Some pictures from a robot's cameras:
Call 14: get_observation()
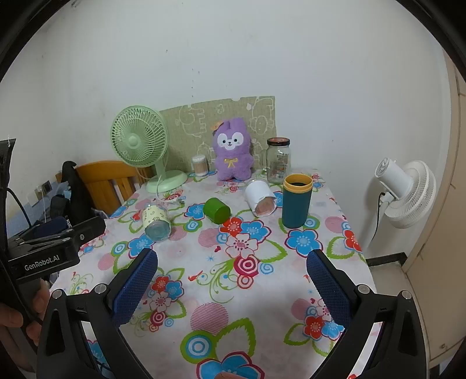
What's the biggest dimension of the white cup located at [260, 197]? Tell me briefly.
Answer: Somewhere around 9.3 centimeters.
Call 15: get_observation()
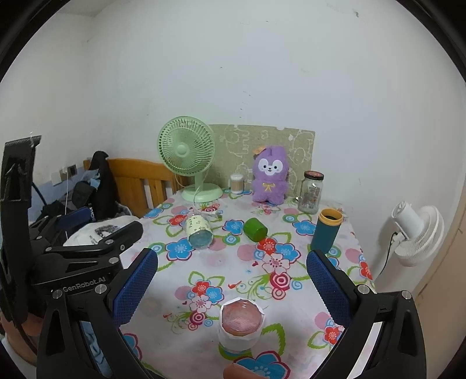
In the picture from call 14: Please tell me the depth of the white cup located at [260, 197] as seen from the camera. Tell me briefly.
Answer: 39.8 centimeters, roughly.
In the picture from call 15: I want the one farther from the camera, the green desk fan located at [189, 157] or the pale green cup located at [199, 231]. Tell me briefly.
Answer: Looks like the green desk fan.
